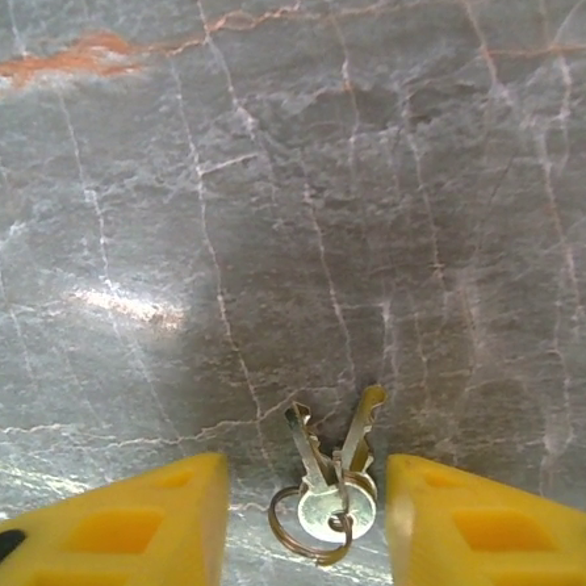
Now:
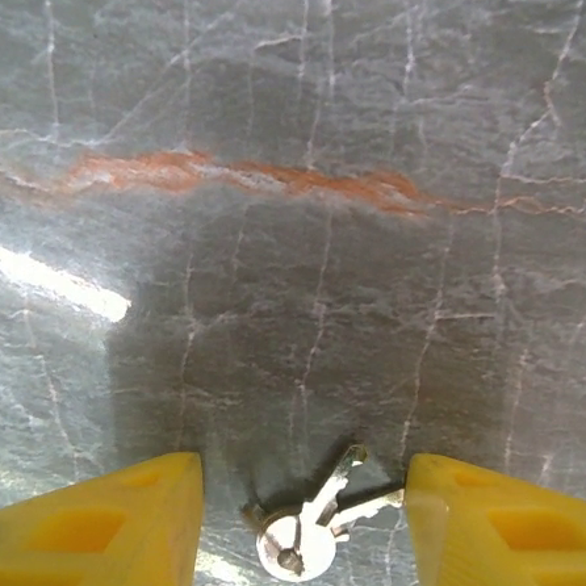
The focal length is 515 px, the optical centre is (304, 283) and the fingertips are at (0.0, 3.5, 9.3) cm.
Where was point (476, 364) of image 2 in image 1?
[261, 214]
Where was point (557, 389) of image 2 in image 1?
[360, 221]
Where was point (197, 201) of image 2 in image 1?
out of view
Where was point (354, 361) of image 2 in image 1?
[143, 243]
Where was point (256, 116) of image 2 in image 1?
out of view
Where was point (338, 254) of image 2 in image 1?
[83, 134]
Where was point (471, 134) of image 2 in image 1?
out of view
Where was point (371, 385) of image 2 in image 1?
[169, 264]
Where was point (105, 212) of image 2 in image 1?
out of view
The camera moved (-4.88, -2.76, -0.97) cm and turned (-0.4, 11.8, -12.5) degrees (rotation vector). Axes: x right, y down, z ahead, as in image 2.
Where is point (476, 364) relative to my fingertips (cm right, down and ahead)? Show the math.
In image 1: (261, 214)
Lens distortion: small
Without the rotation = (261, 214) rotated by (0.4, -11.8, 12.5) degrees = (169, 188)
Shift in x = 169 − 476 = -307 px
Pixels from centre = 169 − 304 = -135 px
Depth = (focal length × move right − pixels from centre × move ahead) / shift = (515 × (-4.88) − (-135) × (-0.97)) / (-307) = (-2513.2 − 130.95) / (-307) = -2644.15 / (-307) = 8.6 cm
Right of the camera = (x − centre x) × depth / focal length = (476 − 304) × 8.6 / 515 = 2.9 cm
Down from the camera = (y − centre y) × depth / focal length = (364 − 283) × 8.6 / 515 = 1.4 cm
Offset = (right, down, depth) − fingertips = (2.9, 1.4, 8.6) − (0.0, 3.5, 9.3) = (2.9, -2.1, -0.7) cm
Would the fingertips close on that exact spot? no
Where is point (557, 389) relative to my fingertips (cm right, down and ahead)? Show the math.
In image 1: (360, 221)
Lens distortion: small
Without the rotation = (360, 221) rotated by (0.4, -11.8, 12.5) degrees = (267, 220)
Shift in x = 267 − 557 = -290 px
Pixels from centre = 267 − 304 = -37 px
Depth = (focal length × move right − pixels from centre × move ahead) / shift = (515 × (-4.88) − (-37) × (-0.97)) / (-290) = (-2513.2 − 35.89) / (-290) = -2549.09 / (-290) = 8.8 cm
Right of the camera = (x − centre x) × depth / focal length = (557 − 304) × 8.8 / 515 = 4.3 cm
Down from the camera = (y − centre y) × depth / focal length = (389 − 283) × 8.8 / 515 = 1.8 cm
Offset = (right, down, depth) − fingertips = (4.3, 1.8, 8.8) − (0.0, 3.5, 9.3) = (4.3, -1.7, -0.5) cm
Would the fingertips close on that exact spot? maybe
